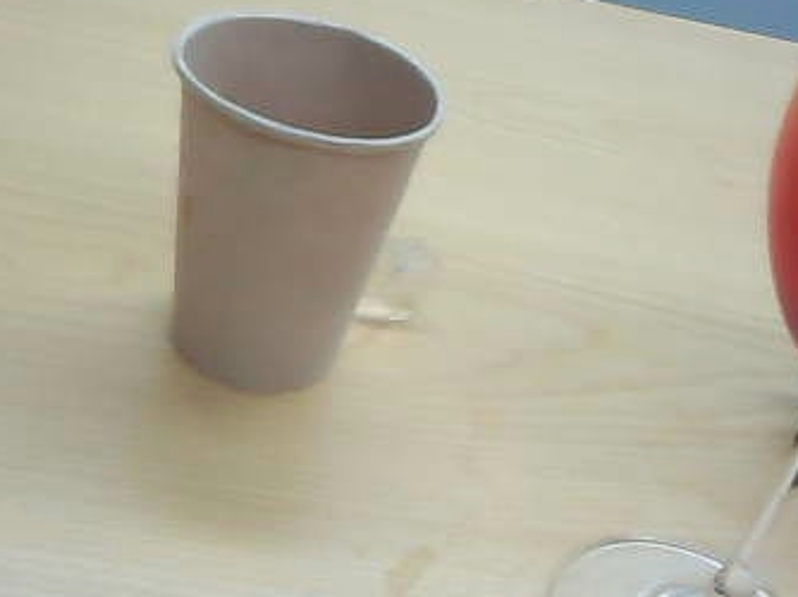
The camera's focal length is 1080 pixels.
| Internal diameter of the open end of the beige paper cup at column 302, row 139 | 0.066 metres |
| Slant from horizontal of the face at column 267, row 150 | 82° |
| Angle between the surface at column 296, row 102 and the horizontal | 75° |
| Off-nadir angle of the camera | 56° |
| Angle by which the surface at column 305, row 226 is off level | 80° |
